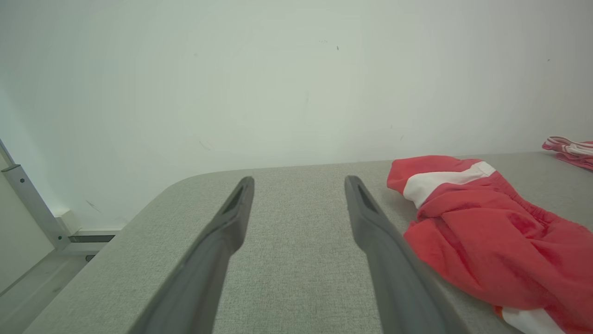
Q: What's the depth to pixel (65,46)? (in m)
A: 0.570 m
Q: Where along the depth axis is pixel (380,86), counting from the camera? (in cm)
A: 59.7 cm
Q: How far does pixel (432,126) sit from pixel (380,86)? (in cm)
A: 19.6 cm
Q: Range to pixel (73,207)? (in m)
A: 0.790 m
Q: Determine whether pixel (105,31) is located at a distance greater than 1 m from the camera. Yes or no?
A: no
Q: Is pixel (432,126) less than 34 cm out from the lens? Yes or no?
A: no
